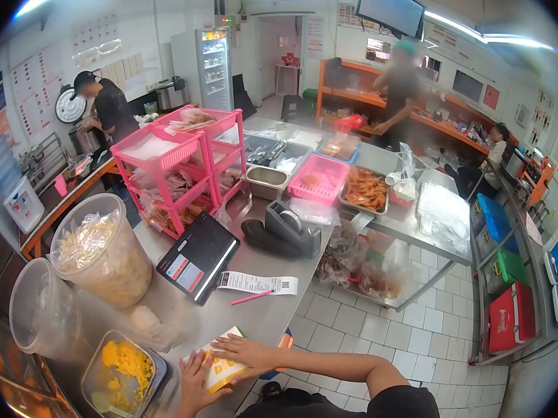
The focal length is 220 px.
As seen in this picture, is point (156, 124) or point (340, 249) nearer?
point (156, 124)

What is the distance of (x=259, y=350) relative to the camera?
0.38m

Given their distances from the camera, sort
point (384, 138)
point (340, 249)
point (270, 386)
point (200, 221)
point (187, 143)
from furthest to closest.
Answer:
point (384, 138) > point (340, 249) > point (270, 386) > point (200, 221) > point (187, 143)

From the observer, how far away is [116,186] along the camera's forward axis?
4.795 ft

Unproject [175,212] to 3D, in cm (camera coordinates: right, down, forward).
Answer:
(-28.8, 0.8, 54.8)

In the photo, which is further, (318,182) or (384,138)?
(384,138)

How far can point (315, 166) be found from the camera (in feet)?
3.25

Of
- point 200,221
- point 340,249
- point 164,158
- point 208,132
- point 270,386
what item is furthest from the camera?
point 340,249

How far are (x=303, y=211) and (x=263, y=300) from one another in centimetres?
34.9

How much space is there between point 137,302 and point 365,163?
1184 millimetres

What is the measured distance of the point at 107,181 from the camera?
149.0 cm

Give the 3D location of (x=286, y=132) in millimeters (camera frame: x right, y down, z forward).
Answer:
(47, -462, 1242)

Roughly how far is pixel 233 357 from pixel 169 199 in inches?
16.40

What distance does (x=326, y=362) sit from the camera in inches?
13.17

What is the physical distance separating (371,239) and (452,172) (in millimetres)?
1649

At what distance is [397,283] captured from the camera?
118.0 centimetres

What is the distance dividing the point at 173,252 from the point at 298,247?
14.74 inches

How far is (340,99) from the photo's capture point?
2625mm

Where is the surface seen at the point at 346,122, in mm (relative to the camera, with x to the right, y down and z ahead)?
(724, -934, 2115)

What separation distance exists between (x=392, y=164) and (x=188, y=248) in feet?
3.36

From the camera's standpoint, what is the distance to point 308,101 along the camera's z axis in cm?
273.1

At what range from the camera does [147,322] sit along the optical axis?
1.441 feet

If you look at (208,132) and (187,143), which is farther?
(208,132)
